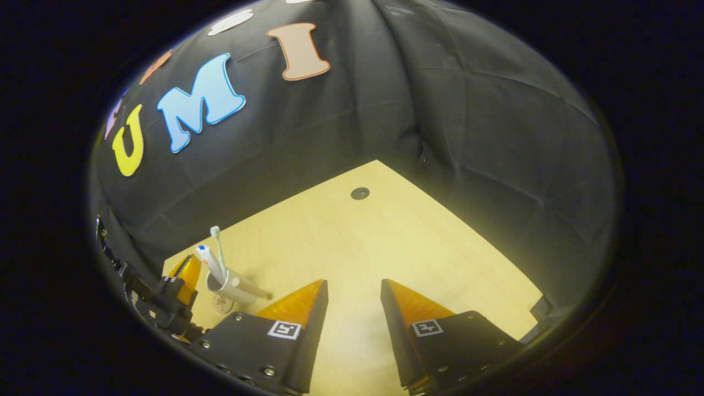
[INFO] distance camera to the coaster located at (x=221, y=304): 290 mm
[INFO] direct distance the wooden desktop located at (x=357, y=247)–the coaster located at (x=221, y=304): 356 mm
[INFO] point (x=199, y=197) to point (x=390, y=144) straight line: 752 mm
